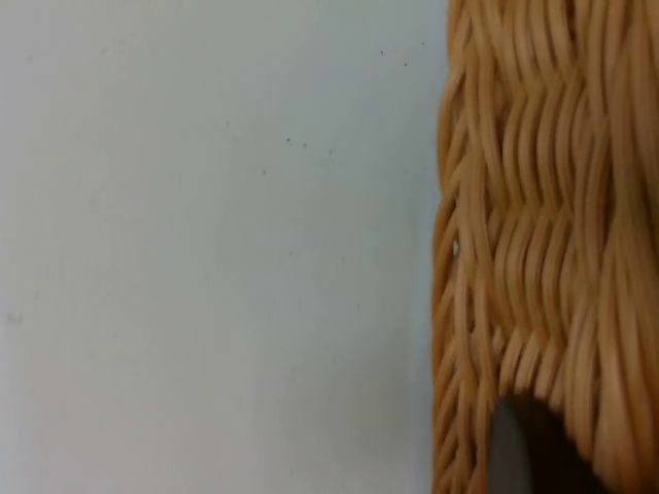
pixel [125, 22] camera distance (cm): 17.3
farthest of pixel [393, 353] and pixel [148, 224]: pixel [393, 353]
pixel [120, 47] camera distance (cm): 17.3
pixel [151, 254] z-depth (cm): 18.3
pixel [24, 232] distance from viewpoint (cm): 16.4
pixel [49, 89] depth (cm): 16.4
